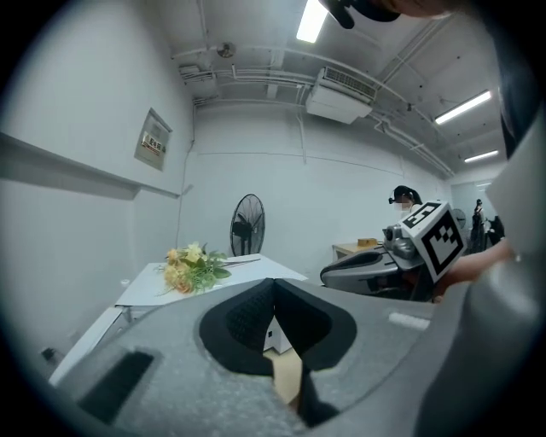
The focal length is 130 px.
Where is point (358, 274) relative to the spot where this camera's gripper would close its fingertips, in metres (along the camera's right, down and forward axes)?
(0.094, 0.017, 0.019)

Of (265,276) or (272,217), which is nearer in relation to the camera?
(265,276)

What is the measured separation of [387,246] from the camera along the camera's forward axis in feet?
0.498

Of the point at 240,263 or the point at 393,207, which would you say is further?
the point at 393,207

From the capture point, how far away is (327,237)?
1928 mm

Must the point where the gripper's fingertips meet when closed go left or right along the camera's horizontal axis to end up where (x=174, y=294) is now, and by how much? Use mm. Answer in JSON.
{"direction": "left", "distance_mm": 215}

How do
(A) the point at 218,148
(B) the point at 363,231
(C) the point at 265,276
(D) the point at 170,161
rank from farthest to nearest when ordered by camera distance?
(B) the point at 363,231
(A) the point at 218,148
(D) the point at 170,161
(C) the point at 265,276

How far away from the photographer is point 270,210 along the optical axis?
1818 millimetres

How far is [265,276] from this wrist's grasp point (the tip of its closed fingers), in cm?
26.6

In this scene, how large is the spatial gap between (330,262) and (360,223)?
88.1 centimetres

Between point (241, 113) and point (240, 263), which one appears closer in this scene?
point (240, 263)

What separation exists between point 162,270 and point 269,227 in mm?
1534

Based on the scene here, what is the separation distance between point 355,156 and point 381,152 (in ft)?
3.076

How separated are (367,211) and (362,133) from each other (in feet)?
5.461

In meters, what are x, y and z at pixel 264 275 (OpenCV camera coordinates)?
(-0.026, 0.174, 0.351)

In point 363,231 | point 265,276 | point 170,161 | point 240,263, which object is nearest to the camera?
point 265,276

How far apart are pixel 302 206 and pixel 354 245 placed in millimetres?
1028

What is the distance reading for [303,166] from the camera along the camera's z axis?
1.918 m

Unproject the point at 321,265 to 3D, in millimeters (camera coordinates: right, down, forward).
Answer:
(765, 811, 1906)

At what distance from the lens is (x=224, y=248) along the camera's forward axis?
1699mm

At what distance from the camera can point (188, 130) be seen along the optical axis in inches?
61.06

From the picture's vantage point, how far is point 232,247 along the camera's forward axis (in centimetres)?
107.3

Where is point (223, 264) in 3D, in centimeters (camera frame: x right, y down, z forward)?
(-12.5, 12.3, 29.9)

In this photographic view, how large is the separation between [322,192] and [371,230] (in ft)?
4.065

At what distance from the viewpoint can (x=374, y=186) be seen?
211.9cm

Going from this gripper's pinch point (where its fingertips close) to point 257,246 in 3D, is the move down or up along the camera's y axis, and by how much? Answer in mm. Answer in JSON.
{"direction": "down", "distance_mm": 367}

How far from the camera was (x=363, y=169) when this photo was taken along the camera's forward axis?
2091 millimetres
